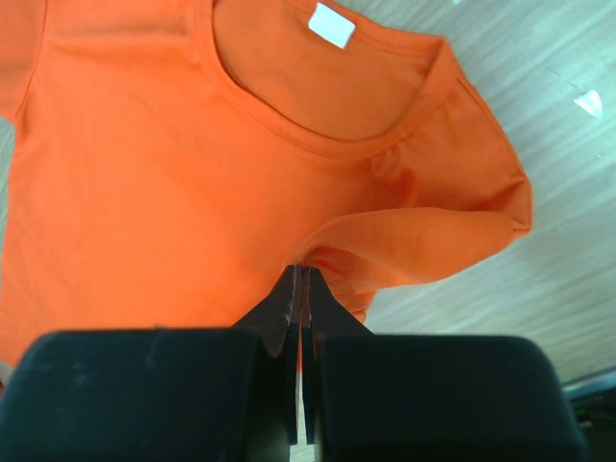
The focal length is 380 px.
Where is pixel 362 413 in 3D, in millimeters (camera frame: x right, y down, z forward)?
(4, 15, 31)

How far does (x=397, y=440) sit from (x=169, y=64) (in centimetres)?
30.0

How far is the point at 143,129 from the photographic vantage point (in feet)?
0.988

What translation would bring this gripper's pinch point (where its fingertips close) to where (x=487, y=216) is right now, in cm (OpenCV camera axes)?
(9.9, -2.6, 5.3)

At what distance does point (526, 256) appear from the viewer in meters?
0.234

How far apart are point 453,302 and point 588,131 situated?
0.426 ft

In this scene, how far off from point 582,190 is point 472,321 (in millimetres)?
108

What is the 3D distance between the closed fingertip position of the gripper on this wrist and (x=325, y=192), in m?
0.126

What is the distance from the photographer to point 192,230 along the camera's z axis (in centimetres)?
31.9

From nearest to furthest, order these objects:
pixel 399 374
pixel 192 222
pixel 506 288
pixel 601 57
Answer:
pixel 399 374 → pixel 601 57 → pixel 506 288 → pixel 192 222

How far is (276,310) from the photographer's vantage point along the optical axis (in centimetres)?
9.7

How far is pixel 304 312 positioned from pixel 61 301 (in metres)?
0.434

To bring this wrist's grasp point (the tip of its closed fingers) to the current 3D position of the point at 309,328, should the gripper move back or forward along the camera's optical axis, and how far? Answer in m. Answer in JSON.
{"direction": "back", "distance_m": 0.063}

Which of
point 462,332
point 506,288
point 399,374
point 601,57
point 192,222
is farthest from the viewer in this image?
point 192,222

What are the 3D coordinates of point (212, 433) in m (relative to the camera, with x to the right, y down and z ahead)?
(-0.008, 0.016, 0.030)

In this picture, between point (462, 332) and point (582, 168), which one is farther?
point (462, 332)

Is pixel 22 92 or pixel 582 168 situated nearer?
pixel 582 168

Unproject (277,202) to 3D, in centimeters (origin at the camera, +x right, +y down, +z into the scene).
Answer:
(-2.4, -2.1, 28.2)

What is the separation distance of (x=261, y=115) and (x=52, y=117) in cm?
20.8

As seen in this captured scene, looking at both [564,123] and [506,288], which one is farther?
[506,288]

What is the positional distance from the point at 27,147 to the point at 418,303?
38.1 cm

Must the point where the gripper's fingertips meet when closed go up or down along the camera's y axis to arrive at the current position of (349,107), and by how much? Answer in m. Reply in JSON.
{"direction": "up", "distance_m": 0.096}

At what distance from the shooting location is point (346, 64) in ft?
0.758

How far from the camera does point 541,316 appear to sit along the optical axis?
243mm

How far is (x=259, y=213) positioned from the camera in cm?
29.0

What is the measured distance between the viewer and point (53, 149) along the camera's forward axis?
1.130ft

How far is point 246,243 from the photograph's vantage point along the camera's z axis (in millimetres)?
304
